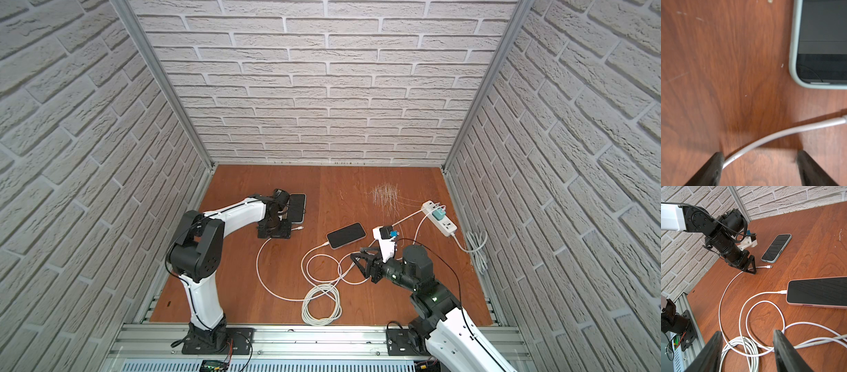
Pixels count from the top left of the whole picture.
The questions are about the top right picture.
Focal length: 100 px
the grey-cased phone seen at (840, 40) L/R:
right
